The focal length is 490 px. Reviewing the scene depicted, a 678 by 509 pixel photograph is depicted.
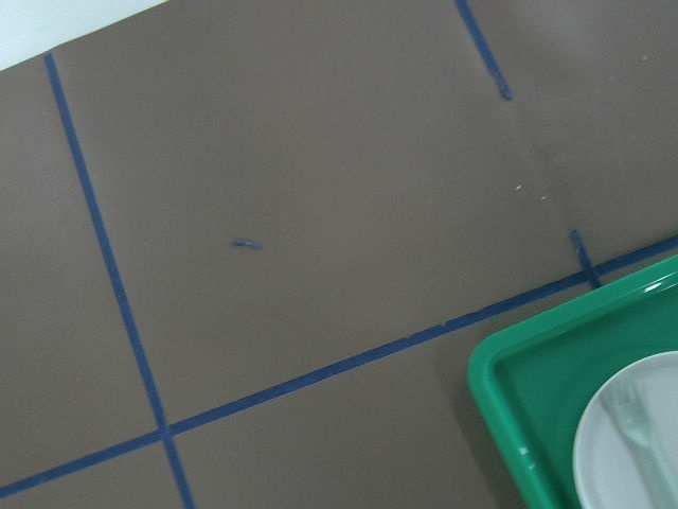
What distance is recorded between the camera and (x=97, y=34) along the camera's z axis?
0.501m

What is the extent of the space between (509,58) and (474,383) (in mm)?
295

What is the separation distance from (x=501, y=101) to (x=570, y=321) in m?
0.206

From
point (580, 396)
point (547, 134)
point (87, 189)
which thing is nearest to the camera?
point (580, 396)

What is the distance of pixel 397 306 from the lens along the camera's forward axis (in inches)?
17.23

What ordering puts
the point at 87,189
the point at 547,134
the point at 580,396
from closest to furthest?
the point at 580,396 → the point at 547,134 → the point at 87,189

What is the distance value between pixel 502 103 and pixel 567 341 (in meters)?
0.220

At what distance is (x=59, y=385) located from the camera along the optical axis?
1.504 ft

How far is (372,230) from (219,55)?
231 mm

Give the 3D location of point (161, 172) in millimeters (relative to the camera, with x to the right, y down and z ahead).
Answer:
(-172, -81, 475)

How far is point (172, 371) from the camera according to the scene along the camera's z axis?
450 mm

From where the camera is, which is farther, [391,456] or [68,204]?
[68,204]

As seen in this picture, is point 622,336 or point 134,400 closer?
point 622,336

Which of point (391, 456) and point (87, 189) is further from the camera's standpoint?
point (87, 189)

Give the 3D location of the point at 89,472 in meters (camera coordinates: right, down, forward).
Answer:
(-0.227, 0.196, 0.446)

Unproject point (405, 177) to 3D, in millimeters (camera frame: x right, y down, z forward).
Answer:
(61, -72, 451)

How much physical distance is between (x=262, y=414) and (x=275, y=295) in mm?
106

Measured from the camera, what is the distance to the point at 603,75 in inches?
17.49

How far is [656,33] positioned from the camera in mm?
444

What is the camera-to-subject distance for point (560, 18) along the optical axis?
0.454 meters

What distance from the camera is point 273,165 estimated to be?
1.525 ft

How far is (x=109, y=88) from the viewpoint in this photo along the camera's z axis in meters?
0.492

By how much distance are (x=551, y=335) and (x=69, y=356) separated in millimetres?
435
